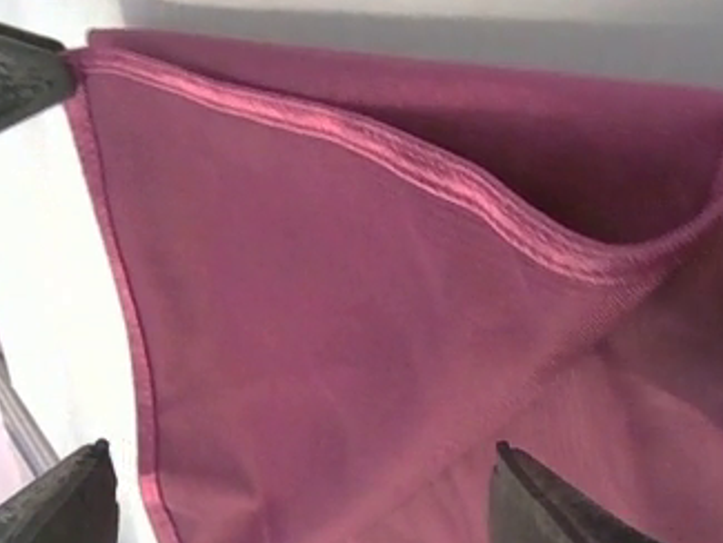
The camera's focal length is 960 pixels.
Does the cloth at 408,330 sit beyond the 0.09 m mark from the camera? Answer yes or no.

yes

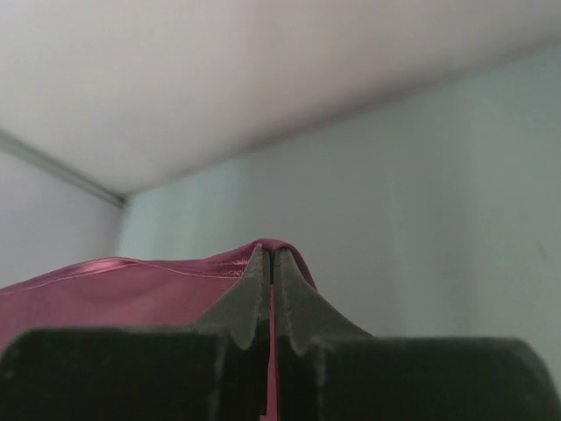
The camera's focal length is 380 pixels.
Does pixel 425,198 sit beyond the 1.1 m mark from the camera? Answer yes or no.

no

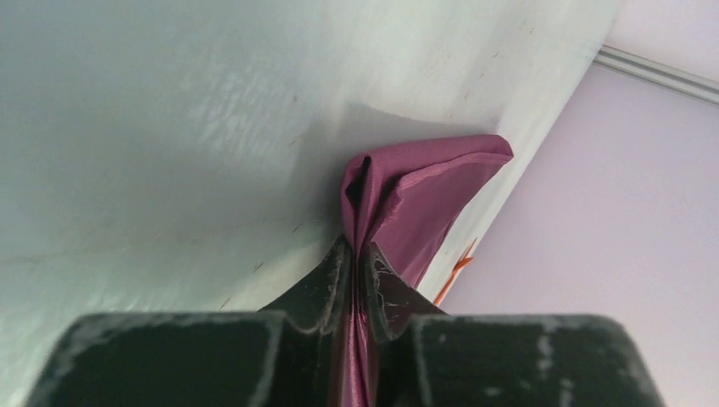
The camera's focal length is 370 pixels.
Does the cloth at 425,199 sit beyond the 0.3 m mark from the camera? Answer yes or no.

no

